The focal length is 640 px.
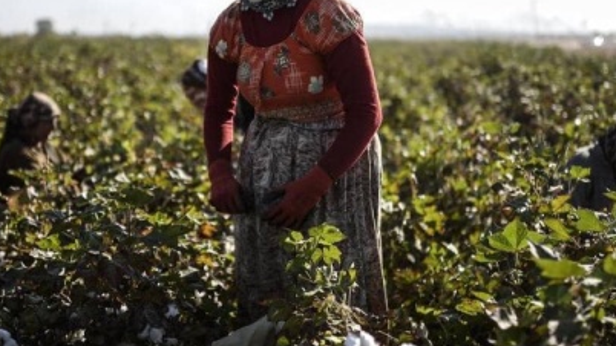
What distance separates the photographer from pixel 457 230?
344cm

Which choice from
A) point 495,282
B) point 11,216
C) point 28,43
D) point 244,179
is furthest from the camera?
point 28,43

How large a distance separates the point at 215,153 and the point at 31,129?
83.7 inches

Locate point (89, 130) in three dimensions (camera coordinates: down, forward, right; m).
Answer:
(-0.31, 4.59, -1.59)

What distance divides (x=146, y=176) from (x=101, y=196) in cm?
105

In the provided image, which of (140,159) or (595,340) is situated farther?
(140,159)

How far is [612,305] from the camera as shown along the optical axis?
1498mm

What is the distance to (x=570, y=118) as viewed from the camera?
5.57 metres

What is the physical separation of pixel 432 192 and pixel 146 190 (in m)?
2.25

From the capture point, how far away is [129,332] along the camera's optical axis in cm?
168

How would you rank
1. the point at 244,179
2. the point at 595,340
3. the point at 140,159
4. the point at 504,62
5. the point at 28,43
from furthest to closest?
1. the point at 28,43
2. the point at 504,62
3. the point at 140,159
4. the point at 244,179
5. the point at 595,340

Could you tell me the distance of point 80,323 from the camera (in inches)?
65.9

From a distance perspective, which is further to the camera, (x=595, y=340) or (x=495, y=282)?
(x=495, y=282)

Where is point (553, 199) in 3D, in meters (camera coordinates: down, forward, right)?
(0.08, 2.02, 0.75)

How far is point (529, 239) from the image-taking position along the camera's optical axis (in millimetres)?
1382

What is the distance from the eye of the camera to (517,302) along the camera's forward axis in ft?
5.02

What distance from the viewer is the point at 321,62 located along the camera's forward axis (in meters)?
1.83

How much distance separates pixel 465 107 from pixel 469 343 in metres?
5.90

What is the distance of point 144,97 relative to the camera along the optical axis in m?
7.46

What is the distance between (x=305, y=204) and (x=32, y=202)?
1.75 meters

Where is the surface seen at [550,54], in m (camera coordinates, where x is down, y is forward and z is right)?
(-2.65, 14.52, 5.40)

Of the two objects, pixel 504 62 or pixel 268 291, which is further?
pixel 504 62

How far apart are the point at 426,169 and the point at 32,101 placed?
2.34 metres
